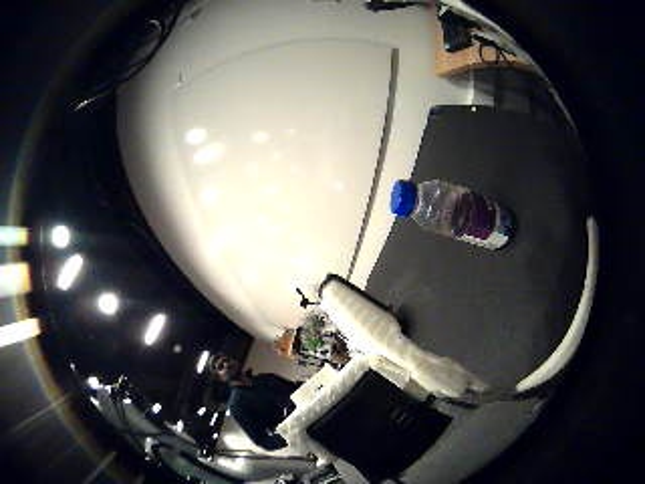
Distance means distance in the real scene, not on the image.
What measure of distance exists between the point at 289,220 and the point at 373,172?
1.771 feet

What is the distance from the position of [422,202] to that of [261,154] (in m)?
0.746

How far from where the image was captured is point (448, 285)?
0.252 m

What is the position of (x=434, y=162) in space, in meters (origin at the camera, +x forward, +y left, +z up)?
(0.357, -0.352, 0.228)

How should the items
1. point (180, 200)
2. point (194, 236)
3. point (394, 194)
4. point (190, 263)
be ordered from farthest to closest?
point (190, 263) > point (194, 236) > point (180, 200) > point (394, 194)

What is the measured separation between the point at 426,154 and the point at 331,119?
36.9 cm

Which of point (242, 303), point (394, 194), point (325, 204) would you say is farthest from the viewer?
point (242, 303)

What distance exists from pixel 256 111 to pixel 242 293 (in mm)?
2141

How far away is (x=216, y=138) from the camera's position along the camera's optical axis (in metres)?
0.634

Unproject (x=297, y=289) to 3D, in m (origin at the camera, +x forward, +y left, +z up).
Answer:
(1.268, 0.169, -0.437)

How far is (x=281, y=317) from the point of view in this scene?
223.5cm

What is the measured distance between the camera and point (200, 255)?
1.614 m

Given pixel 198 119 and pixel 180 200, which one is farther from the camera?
pixel 180 200

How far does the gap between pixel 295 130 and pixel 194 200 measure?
3.338 feet

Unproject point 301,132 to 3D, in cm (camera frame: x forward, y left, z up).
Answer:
(55.5, 6.5, 44.0)

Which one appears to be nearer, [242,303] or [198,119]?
[198,119]

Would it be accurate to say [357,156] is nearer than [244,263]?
Yes

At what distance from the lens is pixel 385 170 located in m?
0.580

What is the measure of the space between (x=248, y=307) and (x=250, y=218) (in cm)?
206.1

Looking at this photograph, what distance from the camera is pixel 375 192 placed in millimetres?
663

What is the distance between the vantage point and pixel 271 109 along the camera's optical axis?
0.507 metres

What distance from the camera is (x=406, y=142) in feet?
1.572

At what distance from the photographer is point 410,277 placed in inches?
17.38
